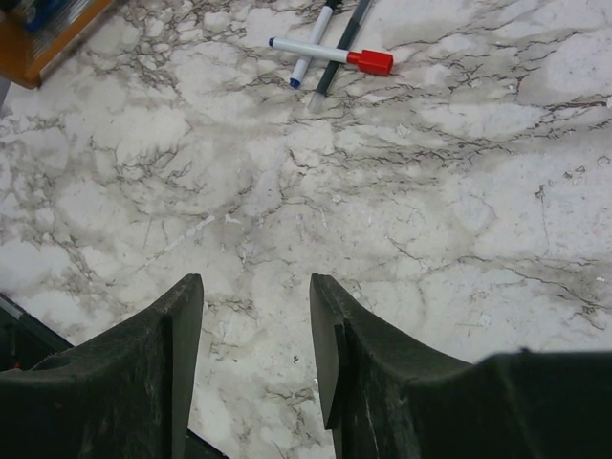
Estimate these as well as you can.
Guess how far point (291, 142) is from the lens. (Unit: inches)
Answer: Somewhere near 13.7 in.
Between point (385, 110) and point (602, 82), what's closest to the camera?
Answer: Looks like point (602, 82).
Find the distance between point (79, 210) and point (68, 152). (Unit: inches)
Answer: They're about 3.4 in apart.
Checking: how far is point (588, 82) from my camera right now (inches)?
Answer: Roughly 10.3 in.
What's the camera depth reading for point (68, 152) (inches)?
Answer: Its depth is about 19.1 in.
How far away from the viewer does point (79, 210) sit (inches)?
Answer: Roughly 17.8 in from the viewpoint.
